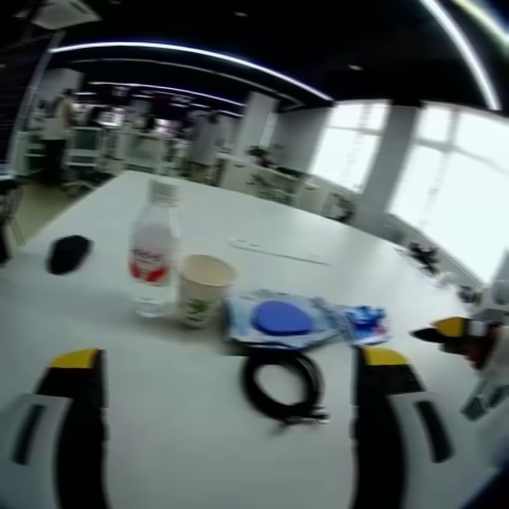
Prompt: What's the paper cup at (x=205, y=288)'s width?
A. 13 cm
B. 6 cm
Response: B. 6 cm

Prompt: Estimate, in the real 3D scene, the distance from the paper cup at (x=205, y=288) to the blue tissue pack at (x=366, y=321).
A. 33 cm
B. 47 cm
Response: A. 33 cm

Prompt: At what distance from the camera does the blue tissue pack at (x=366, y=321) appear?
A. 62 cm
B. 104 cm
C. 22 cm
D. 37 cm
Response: D. 37 cm

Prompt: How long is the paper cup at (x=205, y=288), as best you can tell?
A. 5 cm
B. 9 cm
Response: B. 9 cm

